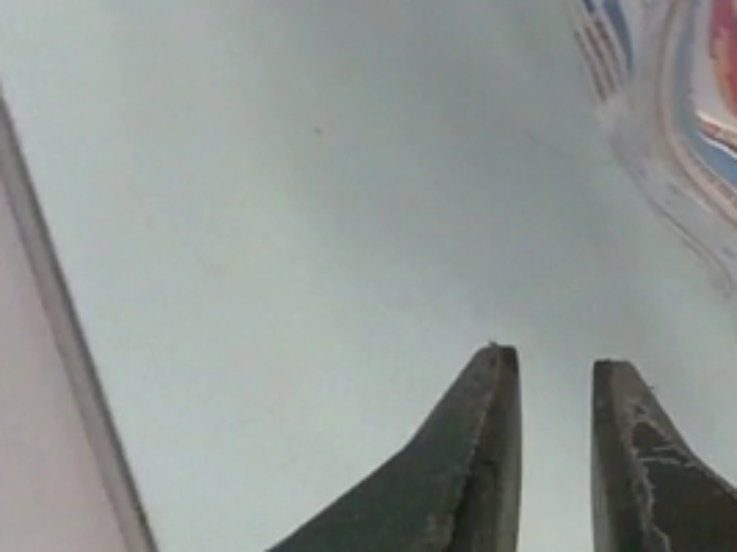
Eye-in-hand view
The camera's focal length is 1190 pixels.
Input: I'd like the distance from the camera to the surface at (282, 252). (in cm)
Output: 53.9
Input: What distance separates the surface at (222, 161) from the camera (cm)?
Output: 54.9
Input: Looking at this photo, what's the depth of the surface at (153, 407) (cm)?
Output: 56.8
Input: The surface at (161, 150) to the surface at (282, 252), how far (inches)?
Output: 3.0
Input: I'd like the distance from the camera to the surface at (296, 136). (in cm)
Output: 53.4
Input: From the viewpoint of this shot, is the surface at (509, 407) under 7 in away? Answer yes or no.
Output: Yes.
